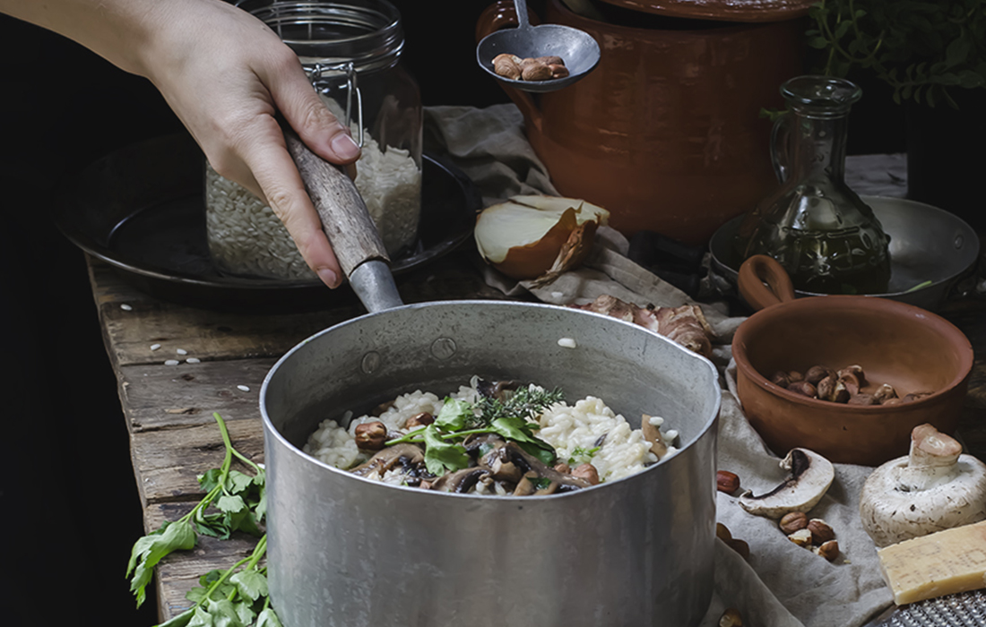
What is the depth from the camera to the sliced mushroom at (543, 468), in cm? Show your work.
Edges: (506, 443), (587, 487)
True size across the view ≈ 4.9 cm
Size in the image = √((587 - 506)² + (487 - 443)²) = 92 px
Focal length ≈ 2320 px
Depth = focal length × true size / size in the image = 2320 × 4.9 / 92 = 123.6 cm
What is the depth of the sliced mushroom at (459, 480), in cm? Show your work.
Edges: (430, 488), (489, 469)
True size across the view ≈ 3.3 cm
Size in the image = √((489 - 430)² + (488 - 469)²) = 62 px
Depth = focal length × true size / size in the image = 2320 × 3.3 / 62 = 123.5 cm
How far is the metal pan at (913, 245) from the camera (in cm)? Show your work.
Edges: (715, 231), (976, 260)
True size across the view ≈ 17.8 cm
Size in the image = √((976 - 715)² + (260 - 231)²) = 263 px
Depth = focal length × true size / size in the image = 2320 × 17.8 / 263 = 157.0 cm
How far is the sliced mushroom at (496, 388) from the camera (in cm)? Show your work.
Edges: (477, 382), (520, 385)
True size across the view ≈ 2.5 cm
Size in the image = √((520 - 477)² + (385 - 382)²) = 43 px
Depth = focal length × true size / size in the image = 2320 × 2.5 / 43 = 134.9 cm
